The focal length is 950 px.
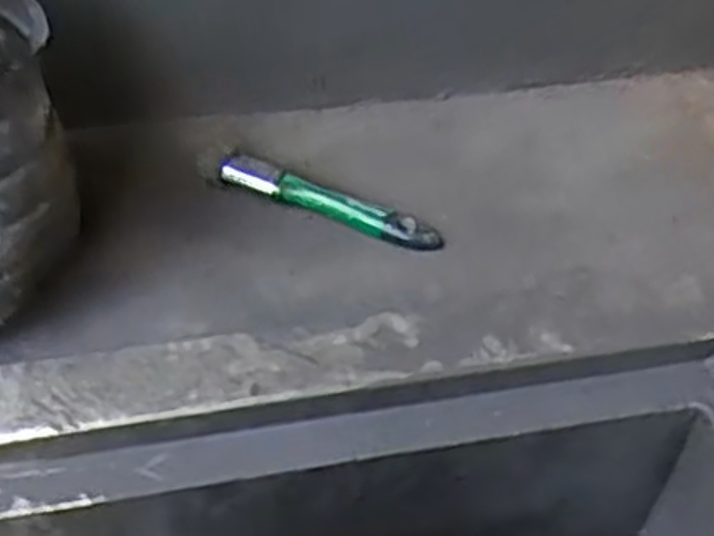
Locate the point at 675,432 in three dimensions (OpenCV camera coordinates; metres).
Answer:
(0.190, 0.098, 0.568)

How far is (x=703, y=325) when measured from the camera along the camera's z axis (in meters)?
0.567

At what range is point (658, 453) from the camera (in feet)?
1.910

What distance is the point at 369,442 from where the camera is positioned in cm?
52.3

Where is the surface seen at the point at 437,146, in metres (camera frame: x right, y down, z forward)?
(0.055, -0.083, 0.651)

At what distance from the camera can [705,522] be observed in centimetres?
57.9

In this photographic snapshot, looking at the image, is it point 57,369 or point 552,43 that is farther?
point 552,43

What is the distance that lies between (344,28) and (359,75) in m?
0.034

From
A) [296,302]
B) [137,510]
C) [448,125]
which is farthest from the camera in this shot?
[448,125]

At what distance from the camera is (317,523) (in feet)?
1.856

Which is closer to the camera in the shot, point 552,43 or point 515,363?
point 515,363

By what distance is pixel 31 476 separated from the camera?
49.6 centimetres

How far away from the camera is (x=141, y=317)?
0.540 meters

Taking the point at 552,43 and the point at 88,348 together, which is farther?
the point at 552,43

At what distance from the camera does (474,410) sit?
1.753ft

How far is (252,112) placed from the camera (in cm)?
65.5

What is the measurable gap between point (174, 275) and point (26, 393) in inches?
4.35

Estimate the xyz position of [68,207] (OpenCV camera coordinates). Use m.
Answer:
(-0.156, -0.033, 0.512)

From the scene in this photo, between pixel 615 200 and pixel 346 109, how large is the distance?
0.195 meters

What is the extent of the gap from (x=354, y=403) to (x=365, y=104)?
0.242 m

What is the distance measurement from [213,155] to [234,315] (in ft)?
0.408

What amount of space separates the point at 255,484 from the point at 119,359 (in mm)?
101

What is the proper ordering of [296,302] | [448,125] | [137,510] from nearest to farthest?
[137,510] < [296,302] < [448,125]
